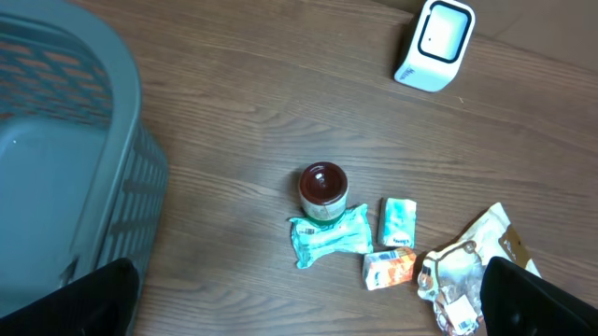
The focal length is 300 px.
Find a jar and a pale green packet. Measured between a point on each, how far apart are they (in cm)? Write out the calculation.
Jar: at (322, 181), depth ≈ 40.4 cm
Pale green packet: at (343, 236), depth ≈ 45.5 cm
Offset in the image plane ≈ 9.1 cm
Depth offset = 45.5 − 40.4 = 5.1 cm
Straight-line distance = √(offset in the image plane² + depth offset²) = √(9.1² + 5.1²) = 10.4 cm
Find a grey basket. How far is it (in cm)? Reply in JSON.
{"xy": [84, 166], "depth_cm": 41.8}
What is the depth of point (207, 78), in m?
0.49
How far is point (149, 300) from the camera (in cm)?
43.2
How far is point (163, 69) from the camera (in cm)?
48.0
